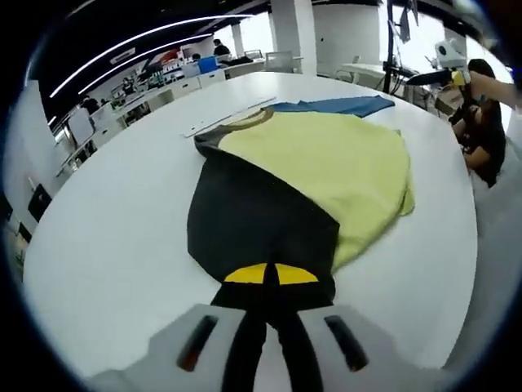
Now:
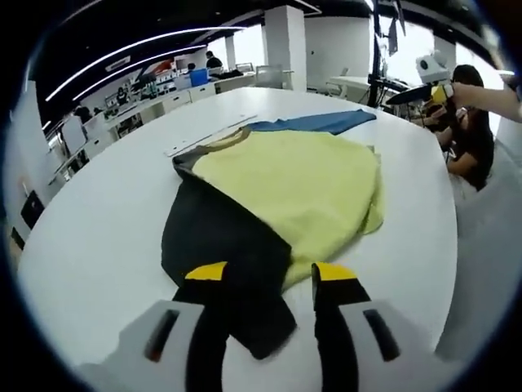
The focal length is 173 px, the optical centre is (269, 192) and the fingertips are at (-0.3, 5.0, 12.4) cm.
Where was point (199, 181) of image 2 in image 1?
[228, 157]
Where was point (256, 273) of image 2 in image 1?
[304, 255]
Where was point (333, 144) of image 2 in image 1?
[361, 126]
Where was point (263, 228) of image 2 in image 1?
[308, 203]
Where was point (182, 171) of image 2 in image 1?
[207, 149]
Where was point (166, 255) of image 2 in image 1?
[194, 239]
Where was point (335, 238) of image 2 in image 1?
[378, 218]
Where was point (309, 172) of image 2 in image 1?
[342, 153]
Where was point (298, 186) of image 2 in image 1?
[333, 166]
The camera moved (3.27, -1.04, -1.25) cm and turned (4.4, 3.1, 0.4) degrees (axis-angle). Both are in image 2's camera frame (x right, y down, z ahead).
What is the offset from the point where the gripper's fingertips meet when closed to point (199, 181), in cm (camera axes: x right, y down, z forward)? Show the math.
Match in image 1: (228, 157)
Lens distortion: too large to triangulate
Depth by eye ≈ 21.9 cm
Right of the camera ≈ -9.4 cm
Down from the camera ≈ -1.4 cm
From the fingertips = (right, down, depth) - fingertips = (-9.4, -1.4, 21.9) - (-0.3, 5.0, 12.4) = (-9.1, -6.4, 9.5) cm
Between the fingers? no
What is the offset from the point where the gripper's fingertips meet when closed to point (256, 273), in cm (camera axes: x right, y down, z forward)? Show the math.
Match in image 1: (304, 255)
Lens distortion: too large to triangulate
Depth by eye ≈ 13.6 cm
Right of the camera ≈ -1.1 cm
Down from the camera ≈ 7.0 cm
From the fingertips = (right, down, depth) - fingertips = (-1.1, 7.0, 13.6) - (-0.3, 5.0, 12.4) = (-0.8, 2.0, 1.2) cm
Between the fingers? no
